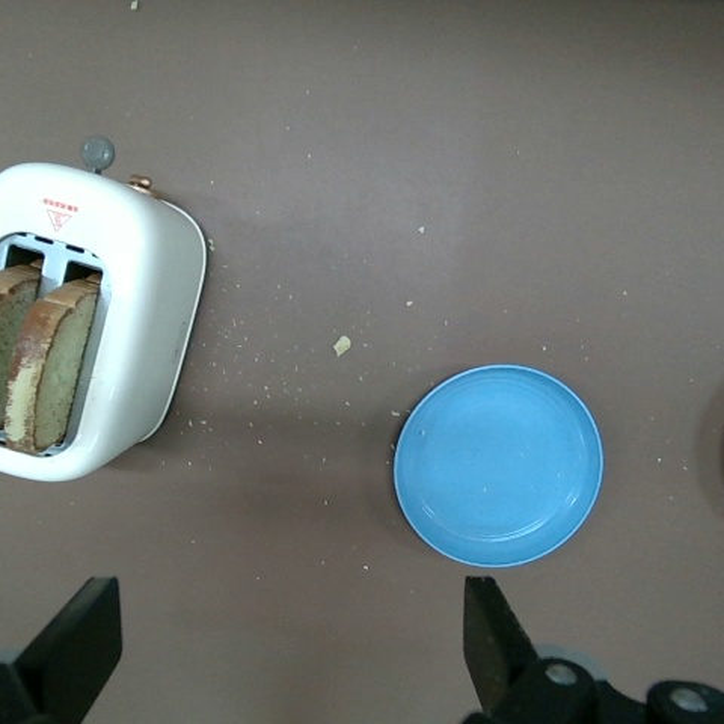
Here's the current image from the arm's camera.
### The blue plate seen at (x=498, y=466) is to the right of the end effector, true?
Yes.

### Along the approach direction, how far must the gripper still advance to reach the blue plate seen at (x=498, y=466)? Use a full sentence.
In the gripper's forward direction, the gap from the tips to the blue plate seen at (x=498, y=466) measures 39.9 cm.

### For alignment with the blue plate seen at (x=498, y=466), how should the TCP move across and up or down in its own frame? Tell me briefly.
It's 17.2 cm to the right and 6.8 cm down.

